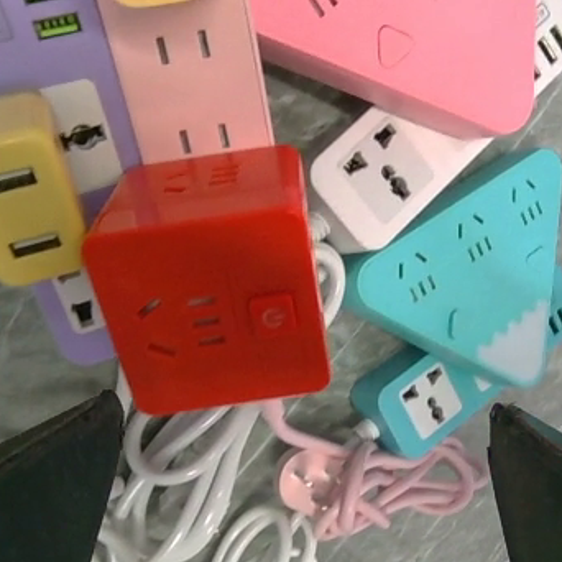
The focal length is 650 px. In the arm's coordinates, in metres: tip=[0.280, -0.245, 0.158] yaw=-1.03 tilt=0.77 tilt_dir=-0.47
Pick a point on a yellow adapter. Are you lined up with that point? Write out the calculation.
Yellow adapter: pixel (7, 171)
Going straight down, the gripper lands at: (210, 341)
Error right in the picture ≈ -0.037 m
Error up in the picture ≈ 0.048 m
Picture right, in the arm's axes = (cos(yaw), sin(yaw)) = (cos(-1.03), sin(-1.03)) = (0.515, -0.857)
Picture up, in the arm's axes = (-sin(yaw), cos(yaw)) = (0.857, 0.515)
Move = error right × picture right + error up × picture up = -0.037 × (0.515, -0.857) + 0.048 × (0.857, 0.515) = (0.022, 0.056) m
New position = tip + move = (0.280, -0.245) + (0.022, 0.056) = (0.302, -0.189) m
Distance to move = √(0.022² + 0.056²) = 0.060 m
Lined up (within 0.02 m)? 0.060 ≥ 0.02, so no
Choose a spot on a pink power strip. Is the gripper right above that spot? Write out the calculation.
Pink power strip: pixel (416, 27)
Going straight down, the gripper lands at: (210, 341)
Error right in the picture ≈ 0.119 m
Error up in the picture ≈ 0.074 m
Picture right, in the arm's axes = (cos(yaw), sin(yaw)) = (cos(-1.03), sin(-1.03)) = (0.515, -0.857)
Picture up, in the arm's axes = (-sin(yaw), cos(yaw)) = (0.857, 0.515)
Move = error right × picture right + error up × picture up = 0.119 × (0.515, -0.857) + 0.074 × (0.857, 0.515) = (0.125, -0.064) m
New position = tip + move = (0.280, -0.245) + (0.125, -0.064) = (0.405, -0.309) m
Distance to move = √(0.125² + (-0.064)²) = 0.140 m
Lined up (within 0.02 m)? 0.140 ≥ 0.02, so no
